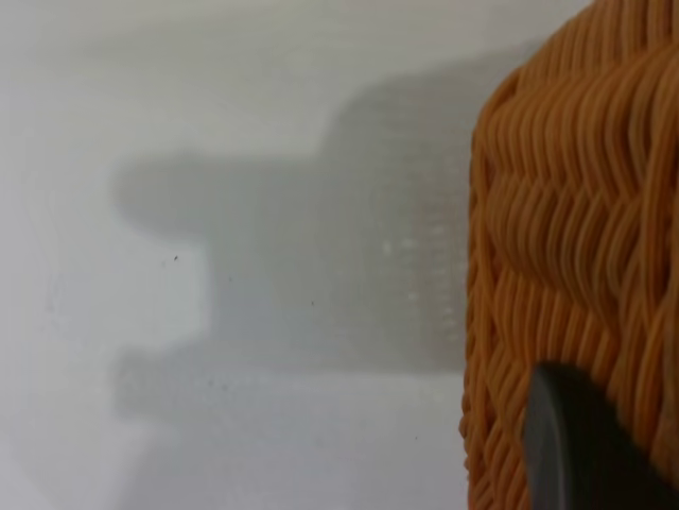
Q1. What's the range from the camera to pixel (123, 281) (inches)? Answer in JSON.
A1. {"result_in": 7.4}

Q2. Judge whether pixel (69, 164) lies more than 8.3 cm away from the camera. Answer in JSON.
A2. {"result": true}

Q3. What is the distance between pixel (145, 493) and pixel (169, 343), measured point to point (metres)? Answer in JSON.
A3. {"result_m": 0.044}

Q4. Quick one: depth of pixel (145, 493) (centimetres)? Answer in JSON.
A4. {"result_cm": 19.0}

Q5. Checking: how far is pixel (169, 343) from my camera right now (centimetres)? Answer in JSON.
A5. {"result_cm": 19.1}

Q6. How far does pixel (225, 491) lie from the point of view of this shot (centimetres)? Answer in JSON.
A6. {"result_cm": 19.5}

